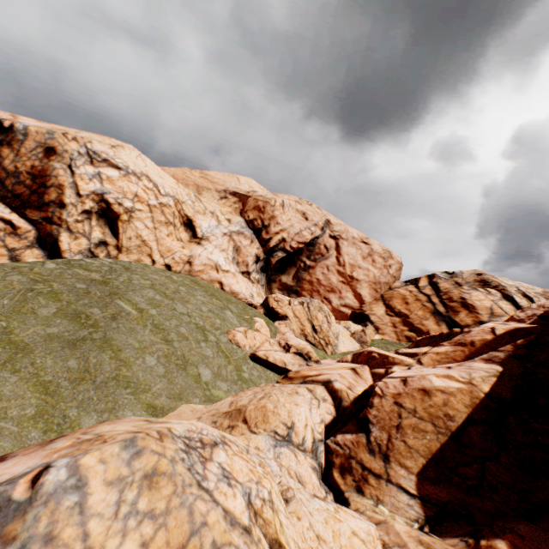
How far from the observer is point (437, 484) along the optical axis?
980 cm

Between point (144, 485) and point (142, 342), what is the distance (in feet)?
43.1

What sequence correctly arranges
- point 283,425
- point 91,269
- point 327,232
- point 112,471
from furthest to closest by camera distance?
point 327,232 → point 91,269 → point 283,425 → point 112,471

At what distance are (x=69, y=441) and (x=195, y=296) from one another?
64.0 ft

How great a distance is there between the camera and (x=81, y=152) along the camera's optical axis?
24031 millimetres

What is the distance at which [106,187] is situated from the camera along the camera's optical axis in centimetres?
2464

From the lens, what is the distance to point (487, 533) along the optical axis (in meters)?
7.66

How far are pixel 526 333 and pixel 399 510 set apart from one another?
14243 millimetres

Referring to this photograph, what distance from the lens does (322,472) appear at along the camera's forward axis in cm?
1089

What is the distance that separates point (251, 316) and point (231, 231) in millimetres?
15241

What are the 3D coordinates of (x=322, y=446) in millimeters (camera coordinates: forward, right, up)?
(11617, 2015, -7279)

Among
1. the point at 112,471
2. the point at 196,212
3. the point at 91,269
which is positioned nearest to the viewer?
the point at 112,471

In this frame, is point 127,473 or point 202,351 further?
point 202,351

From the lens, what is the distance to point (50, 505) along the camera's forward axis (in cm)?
317

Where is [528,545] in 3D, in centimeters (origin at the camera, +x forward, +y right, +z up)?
(704, 652, -694)

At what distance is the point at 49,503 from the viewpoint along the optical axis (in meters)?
3.18

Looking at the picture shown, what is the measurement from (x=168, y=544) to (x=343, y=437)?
394 inches

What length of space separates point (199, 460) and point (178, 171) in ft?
164

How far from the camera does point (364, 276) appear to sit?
42.5 m

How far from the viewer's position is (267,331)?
2442 cm

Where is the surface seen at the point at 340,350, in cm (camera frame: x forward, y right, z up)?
(2914, 706, -806)

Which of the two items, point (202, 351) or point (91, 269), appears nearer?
point (202, 351)

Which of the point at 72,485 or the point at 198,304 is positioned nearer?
the point at 72,485
